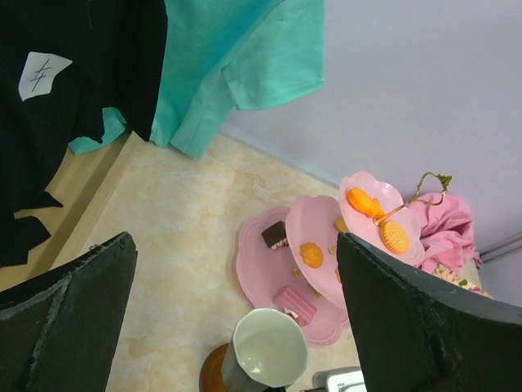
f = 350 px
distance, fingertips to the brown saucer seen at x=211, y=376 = 41 cm
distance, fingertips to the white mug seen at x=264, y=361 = 34 cm
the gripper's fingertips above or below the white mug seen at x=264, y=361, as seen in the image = above
